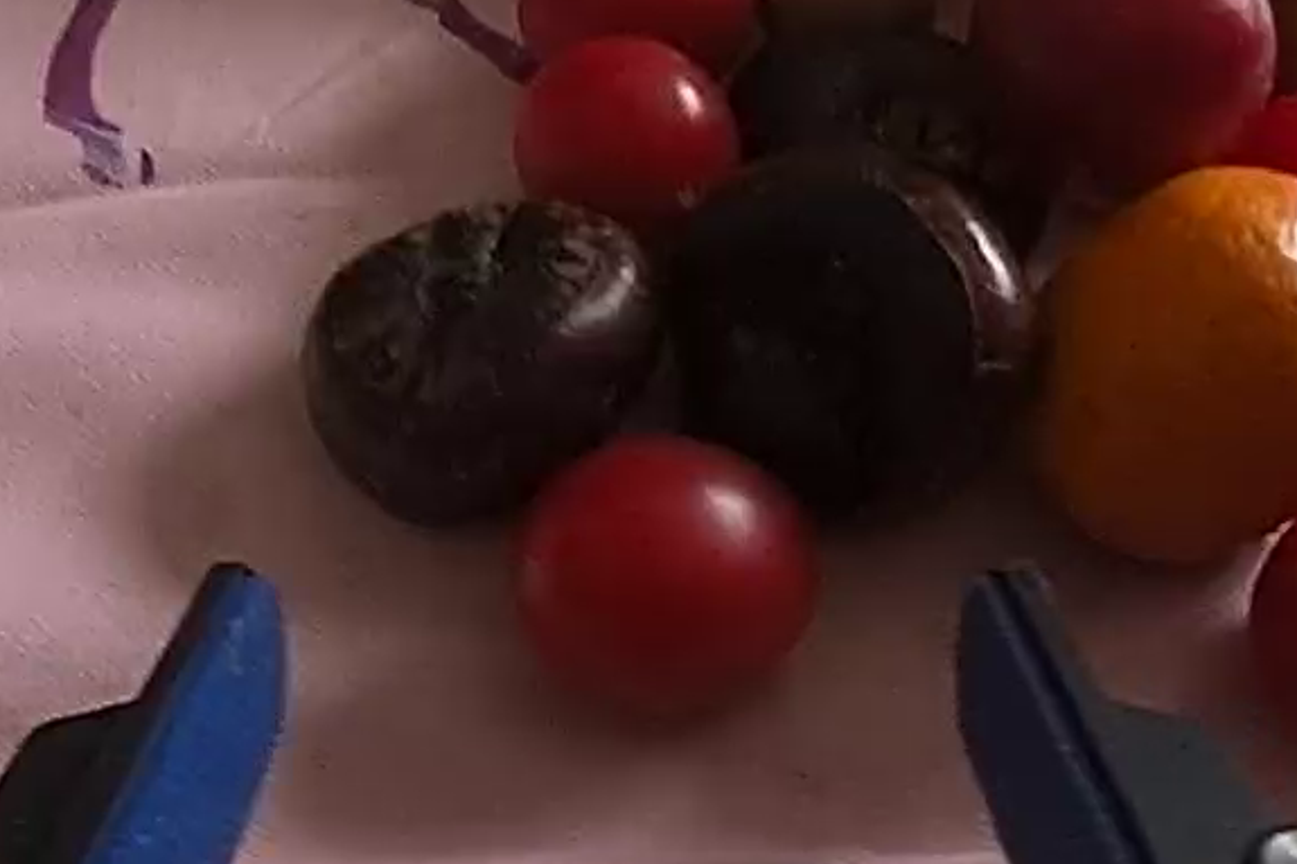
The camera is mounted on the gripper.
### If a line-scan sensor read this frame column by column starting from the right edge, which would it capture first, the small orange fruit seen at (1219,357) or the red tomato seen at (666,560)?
The small orange fruit

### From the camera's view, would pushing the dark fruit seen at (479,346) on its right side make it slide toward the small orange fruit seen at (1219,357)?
No

